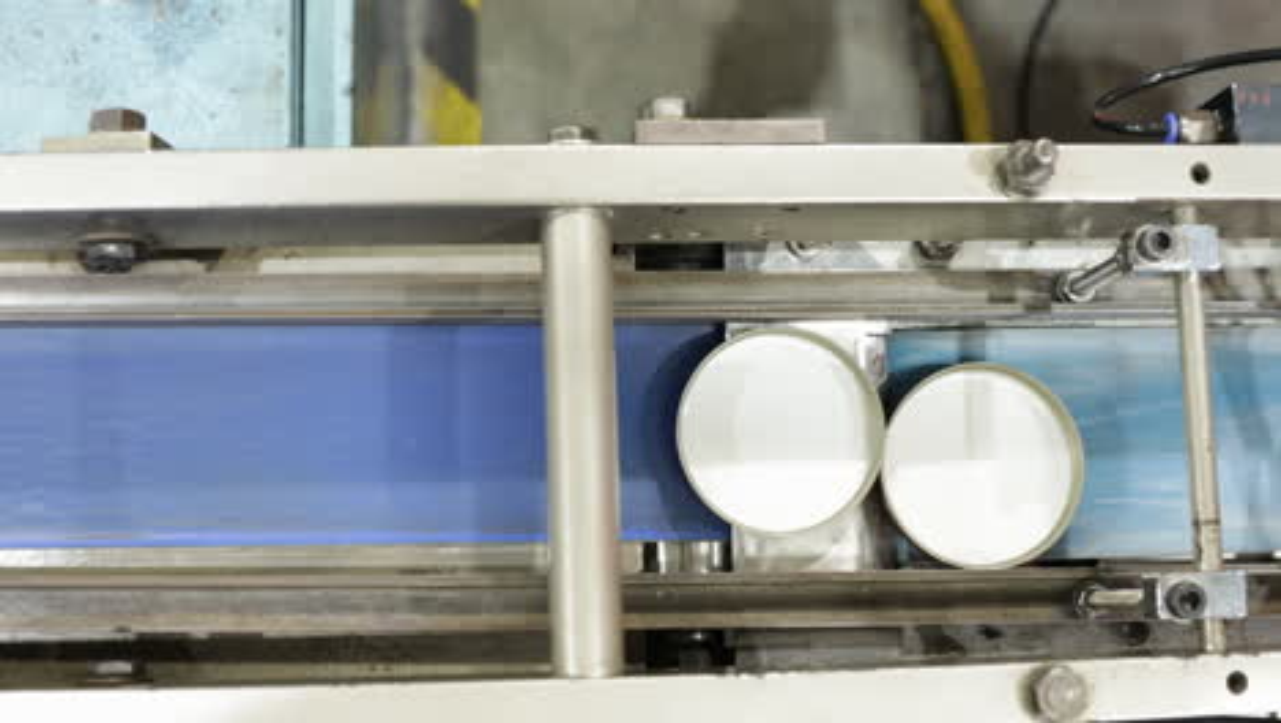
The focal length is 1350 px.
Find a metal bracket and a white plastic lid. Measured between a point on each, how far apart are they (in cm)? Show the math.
Metal bracket: pixel (1145, 258), depth ≈ 54.4 cm
White plastic lid: pixel (778, 431), depth ≈ 61.9 cm
Gap in the image plane ≈ 15.8 cm
Depth gap = 61.9 − 54.4 = 7.5 cm
Straight-line distance = √(gap in the image plane² + depth gap²) = √(15.8² + 7.5²) = 17.5 cm
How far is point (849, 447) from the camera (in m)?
0.615
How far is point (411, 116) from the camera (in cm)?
68.5
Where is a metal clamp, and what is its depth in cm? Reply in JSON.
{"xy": [1200, 595], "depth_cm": 52.8}
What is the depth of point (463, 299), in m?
0.636
